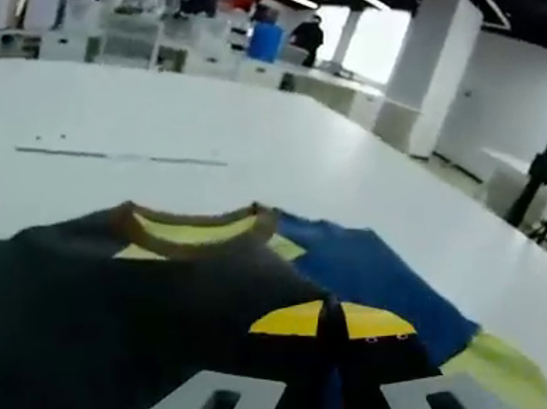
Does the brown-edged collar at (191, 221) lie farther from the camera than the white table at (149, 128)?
no

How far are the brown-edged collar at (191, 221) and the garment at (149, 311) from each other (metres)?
0.099 m

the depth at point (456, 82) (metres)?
Maybe 3.661 m.

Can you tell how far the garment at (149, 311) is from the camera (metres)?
The garment at (149, 311) sits about 0.151 m away.

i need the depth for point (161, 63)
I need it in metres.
The depth is 1.958 m.

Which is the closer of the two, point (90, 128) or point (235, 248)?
Point (235, 248).

